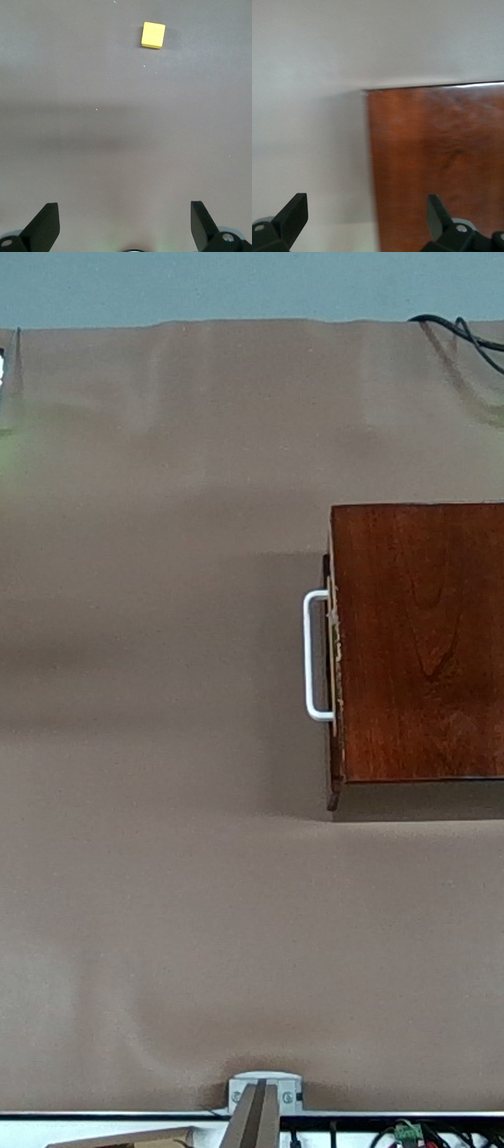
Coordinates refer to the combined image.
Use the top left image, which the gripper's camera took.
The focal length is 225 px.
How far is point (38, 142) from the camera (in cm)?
64.2
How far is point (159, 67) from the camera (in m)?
0.583
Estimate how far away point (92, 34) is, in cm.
57.3
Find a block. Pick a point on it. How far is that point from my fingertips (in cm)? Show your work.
Where the fingertips would meet: at (125, 205), depth ~ 16.4 cm
Block: at (153, 35), depth ~ 52.5 cm
Ahead = object depth - fingertip depth = 52.5 - 16.4 = 36.1 cm
Right of the fingertips ~ 4.2 cm
Down from the fingertips ~ -26.9 cm
Distance = sqrt(ahead**2 + right**2 + down**2) = sqrt(36.1**2 + 4.2**2 + (-26.9)**2) = 45.2 cm
